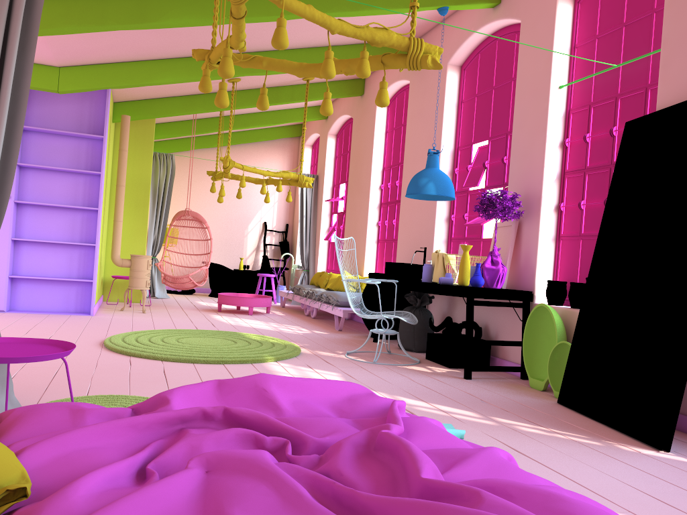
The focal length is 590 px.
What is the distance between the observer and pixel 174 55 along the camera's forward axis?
7151 mm

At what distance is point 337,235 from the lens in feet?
38.3

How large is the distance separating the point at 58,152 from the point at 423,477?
7721mm

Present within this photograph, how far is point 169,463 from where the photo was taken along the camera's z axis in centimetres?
161

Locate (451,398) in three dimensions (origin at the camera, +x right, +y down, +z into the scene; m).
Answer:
(0.80, 1.00, 4.42)

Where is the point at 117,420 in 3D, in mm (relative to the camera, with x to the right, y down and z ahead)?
(-655, 453, 1721)

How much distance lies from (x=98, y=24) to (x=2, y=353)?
3.48 meters

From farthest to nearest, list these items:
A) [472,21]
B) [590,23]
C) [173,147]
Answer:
[173,147], [472,21], [590,23]

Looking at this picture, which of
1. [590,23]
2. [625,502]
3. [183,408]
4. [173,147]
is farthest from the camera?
[173,147]

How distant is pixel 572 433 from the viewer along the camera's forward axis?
369 cm

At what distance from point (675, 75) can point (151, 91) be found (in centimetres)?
688

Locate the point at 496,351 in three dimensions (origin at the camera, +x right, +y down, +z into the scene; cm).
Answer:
(155, 88, 600)

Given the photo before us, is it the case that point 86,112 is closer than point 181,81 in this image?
No

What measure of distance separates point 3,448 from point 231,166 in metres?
7.62

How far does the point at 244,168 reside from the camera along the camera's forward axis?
351 inches

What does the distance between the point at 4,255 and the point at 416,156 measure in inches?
213

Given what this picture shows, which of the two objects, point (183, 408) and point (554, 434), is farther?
point (554, 434)

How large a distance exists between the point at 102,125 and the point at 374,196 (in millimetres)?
4154

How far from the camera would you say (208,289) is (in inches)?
534

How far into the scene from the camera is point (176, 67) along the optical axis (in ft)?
23.7

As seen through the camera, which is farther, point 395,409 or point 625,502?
point 625,502

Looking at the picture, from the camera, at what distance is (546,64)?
5576mm

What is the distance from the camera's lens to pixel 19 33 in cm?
334
